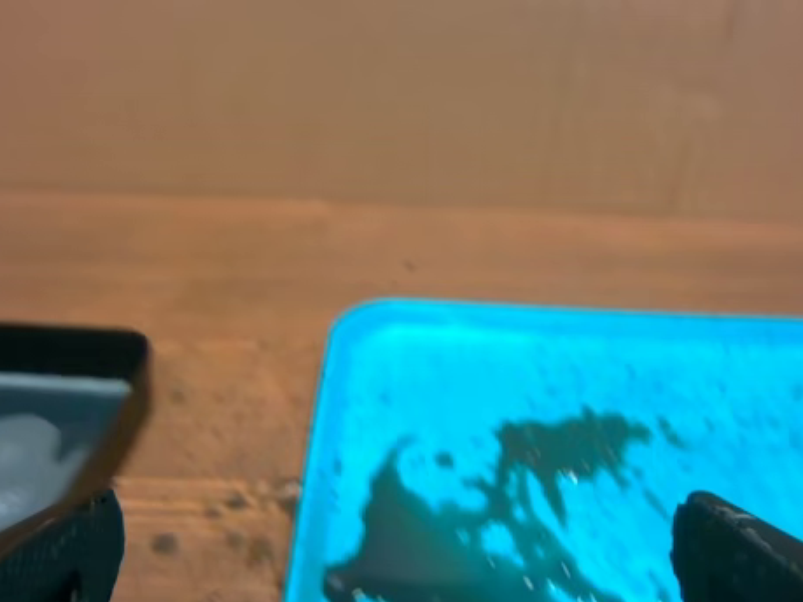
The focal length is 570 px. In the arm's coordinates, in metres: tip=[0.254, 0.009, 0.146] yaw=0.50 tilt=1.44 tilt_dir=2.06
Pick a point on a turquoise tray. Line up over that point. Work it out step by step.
Turquoise tray: at (523, 427)
Going straight down, the gripper lands: below the image
Gap right in the image: about 0.084 m
Gap up in the image: about 0.180 m
Image right, in the arm's axes = (cos(yaw), sin(yaw)) = (cos(0.50), sin(0.50)) = (0.878, 0.479)
Image up, in the arm's axes = (-sin(yaw), cos(yaw)) = (-0.479, 0.878)
Move = gap right * image right + gap up * image up = 0.084 * (0.878, 0.479) + 0.180 * (-0.479, 0.878) = (-0.012, 0.198) m
Target = tip + move = (0.254, 0.009) + (-0.012, 0.198) = (0.242, 0.207) m
Length of the move = sqrt((-0.012)^2 + 0.198^2) = 0.198 m
Lined up before moving (within 0.02 m)? 0.198 >= 0.02, so no
